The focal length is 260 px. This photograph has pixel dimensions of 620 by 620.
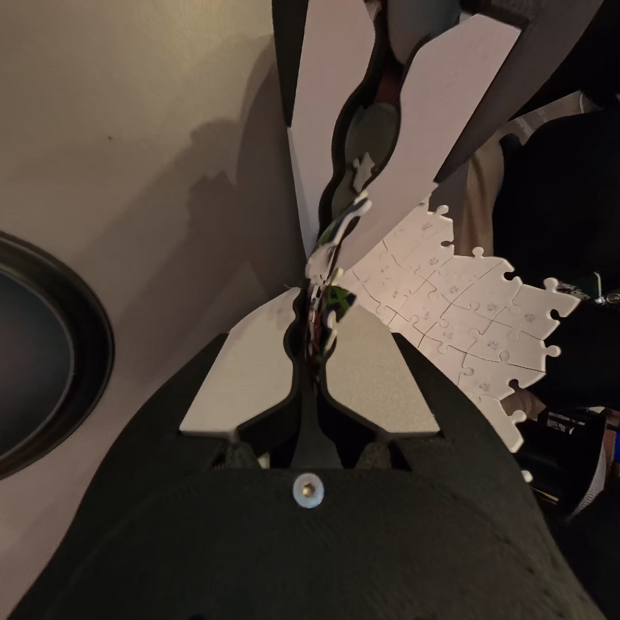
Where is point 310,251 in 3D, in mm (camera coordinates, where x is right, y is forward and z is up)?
(0, 132, 30)

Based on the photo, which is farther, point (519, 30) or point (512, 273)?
point (512, 273)

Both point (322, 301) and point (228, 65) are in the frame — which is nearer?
point (322, 301)

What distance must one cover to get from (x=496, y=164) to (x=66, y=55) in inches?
14.56

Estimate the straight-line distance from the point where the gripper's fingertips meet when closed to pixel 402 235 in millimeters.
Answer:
66

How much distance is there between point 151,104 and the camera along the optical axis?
0.362 feet

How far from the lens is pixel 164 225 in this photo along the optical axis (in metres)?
0.117

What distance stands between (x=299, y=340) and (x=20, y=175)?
0.114 m

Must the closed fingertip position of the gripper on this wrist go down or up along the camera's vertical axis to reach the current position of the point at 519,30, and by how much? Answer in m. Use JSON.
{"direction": "up", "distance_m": 0.067}

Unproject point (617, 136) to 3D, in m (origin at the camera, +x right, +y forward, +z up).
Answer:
(0.274, 0.232, 0.155)

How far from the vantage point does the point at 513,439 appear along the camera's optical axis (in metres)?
0.126

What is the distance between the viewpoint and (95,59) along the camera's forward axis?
0.099 m

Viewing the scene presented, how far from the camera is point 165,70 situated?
11.2 centimetres

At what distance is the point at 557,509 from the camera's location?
31.1 cm

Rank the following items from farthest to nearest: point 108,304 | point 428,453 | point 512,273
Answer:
1. point 512,273
2. point 108,304
3. point 428,453

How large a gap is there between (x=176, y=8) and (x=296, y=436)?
0.223 m

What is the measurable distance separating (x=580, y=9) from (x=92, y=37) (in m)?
0.157

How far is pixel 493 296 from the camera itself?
151mm

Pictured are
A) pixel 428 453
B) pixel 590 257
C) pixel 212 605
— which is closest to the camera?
pixel 212 605

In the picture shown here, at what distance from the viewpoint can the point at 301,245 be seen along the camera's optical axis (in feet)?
0.517

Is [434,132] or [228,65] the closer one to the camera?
[434,132]

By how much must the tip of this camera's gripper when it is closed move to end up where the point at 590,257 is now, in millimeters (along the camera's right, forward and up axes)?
(252, 91, 37)

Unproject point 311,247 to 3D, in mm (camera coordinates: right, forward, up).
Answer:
(1, 130, 31)

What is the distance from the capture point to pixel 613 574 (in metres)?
0.315

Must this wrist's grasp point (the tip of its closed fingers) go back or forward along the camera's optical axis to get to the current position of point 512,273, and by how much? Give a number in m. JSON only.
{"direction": "forward", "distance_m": 0.143}

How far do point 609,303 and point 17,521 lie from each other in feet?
1.323

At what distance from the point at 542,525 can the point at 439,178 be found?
0.100 m
